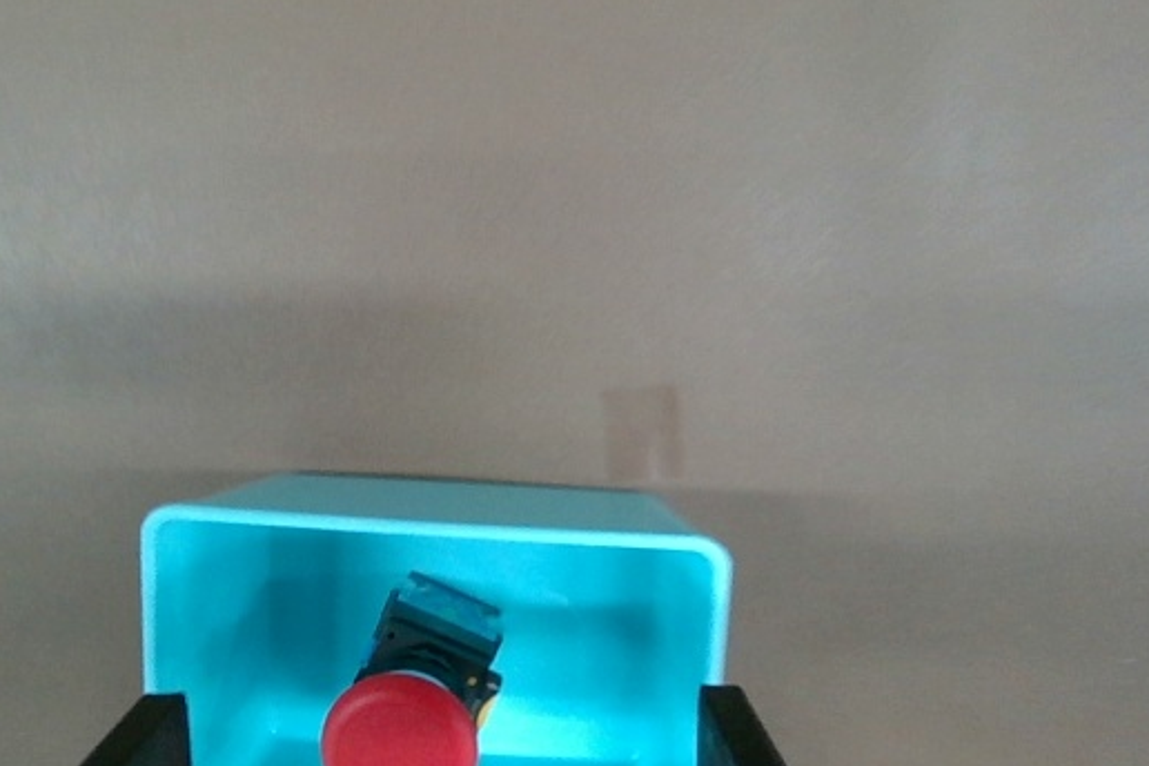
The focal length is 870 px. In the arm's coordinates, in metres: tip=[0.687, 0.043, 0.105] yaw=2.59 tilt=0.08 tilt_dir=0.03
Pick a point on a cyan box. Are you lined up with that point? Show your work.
Cyan box: pixel (430, 506)
Spot straight below the gripper: (496, 525)
Gap right in the picture ≈ -0.015 m
Gap up in the picture ≈ 0.019 m
Picture right, in the arm's axes = (cos(yaw), sin(yaw)) = (cos(2.59), sin(2.59)) = (-0.852, 0.524)
Picture up, in the arm's axes = (-sin(yaw), cos(yaw)) = (-0.524, -0.852)
Move = gap right × picture right + gap up × picture up = -0.015 × (-0.852, 0.524) + 0.019 × (-0.524, -0.852) = (0.003, -0.024) m
New position = tip + move = (0.687, 0.043) + (0.003, -0.024) = (0.690, 0.019) m
Length of the move = √(0.003² + (-0.024)²) = 0.024 m
Lined up (within 0.02 m)? 0.024 ≥ 0.02, so no
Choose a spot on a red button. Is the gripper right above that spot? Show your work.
Red button: pixel (397, 749)
Spot straight below the gripper: (496, 525)
Gap right in the picture ≈ -0.019 m
Gap up in the picture ≈ -0.034 m
Picture right, in the arm's axes = (cos(yaw), sin(yaw)) = (cos(2.59), sin(2.59)) = (-0.852, 0.524)
Picture up, in the arm's axes = (-sin(yaw), cos(yaw)) = (-0.524, -0.852)
Move = gap right × picture right + gap up × picture up = -0.019 × (-0.852, 0.524) + (-0.034) × (-0.524, -0.852) = (0.034, 0.019) m
New position = tip + move = (0.687, 0.043) + (0.034, 0.019) = (0.721, 0.062) m
Length of the move = √(0.034² + 0.019²) = 0.039 m
Lined up (within 0.02 m)? 0.039 ≥ 0.02, so no
